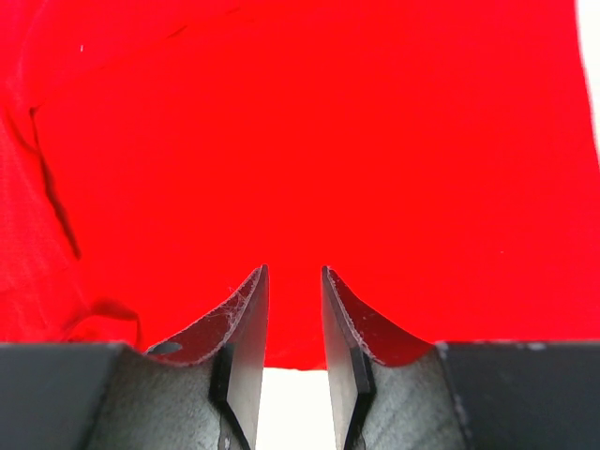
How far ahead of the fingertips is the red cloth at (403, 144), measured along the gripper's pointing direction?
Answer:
8.7 cm.
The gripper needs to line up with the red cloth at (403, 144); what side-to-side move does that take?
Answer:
Right by 6.2 cm.
